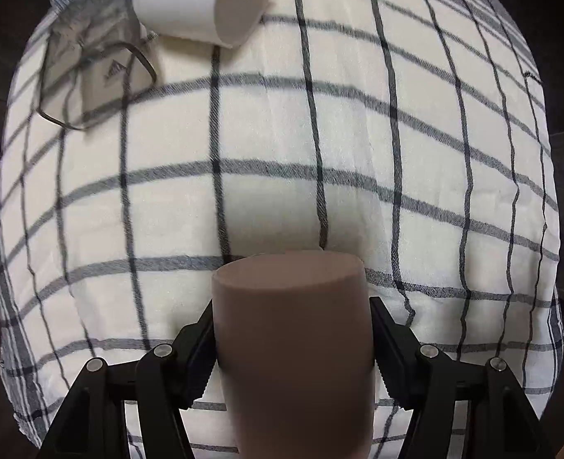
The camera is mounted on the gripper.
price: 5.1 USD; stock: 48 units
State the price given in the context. The price is 5.1 USD.
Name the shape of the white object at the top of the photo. Roughly cylindrical, like a cup
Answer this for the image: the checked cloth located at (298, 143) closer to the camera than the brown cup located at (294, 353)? Nope.
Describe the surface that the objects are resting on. They are on a white cloth with a dark grey checked pattern.
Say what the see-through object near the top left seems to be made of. It seems to be made of clear glass or plastic.
